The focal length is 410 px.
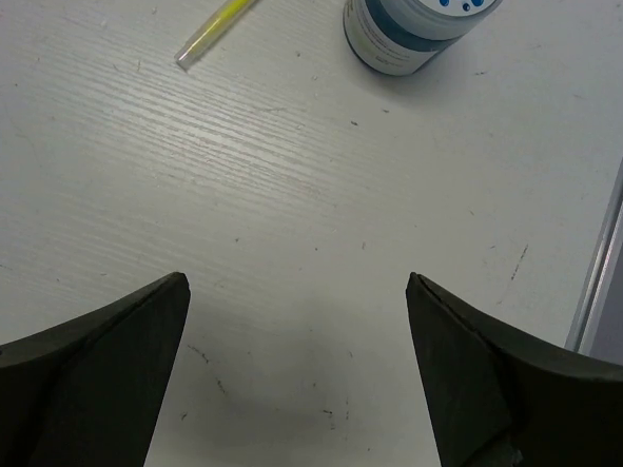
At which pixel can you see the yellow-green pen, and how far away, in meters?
(225, 21), 0.231 meters

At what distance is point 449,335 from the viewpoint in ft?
0.341

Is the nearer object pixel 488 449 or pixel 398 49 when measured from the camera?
pixel 488 449

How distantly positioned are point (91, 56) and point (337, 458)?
26.8cm

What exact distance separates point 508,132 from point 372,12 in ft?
0.410

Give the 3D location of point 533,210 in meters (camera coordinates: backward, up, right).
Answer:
(-0.273, 0.015, 0.148)

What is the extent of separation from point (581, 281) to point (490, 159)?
10.8 cm

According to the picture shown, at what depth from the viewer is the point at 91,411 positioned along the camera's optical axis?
3.38 inches

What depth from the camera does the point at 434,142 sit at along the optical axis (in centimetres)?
25.8

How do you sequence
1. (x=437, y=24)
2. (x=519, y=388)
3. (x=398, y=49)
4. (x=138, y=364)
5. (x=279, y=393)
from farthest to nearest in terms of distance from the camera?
(x=279, y=393) → (x=398, y=49) → (x=437, y=24) → (x=138, y=364) → (x=519, y=388)

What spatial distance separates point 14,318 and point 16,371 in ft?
0.607

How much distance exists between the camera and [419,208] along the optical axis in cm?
25.7

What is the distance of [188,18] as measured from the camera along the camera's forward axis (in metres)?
0.229

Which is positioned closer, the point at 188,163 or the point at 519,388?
the point at 519,388

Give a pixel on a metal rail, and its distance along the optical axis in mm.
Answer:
[615,211], 289 mm

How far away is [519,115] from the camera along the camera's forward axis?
27.0 centimetres

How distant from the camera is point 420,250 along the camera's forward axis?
10.11 inches

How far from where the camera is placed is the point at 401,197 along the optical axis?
25.4 cm

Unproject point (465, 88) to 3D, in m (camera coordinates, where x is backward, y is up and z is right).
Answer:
(-0.262, 0.093, 0.098)
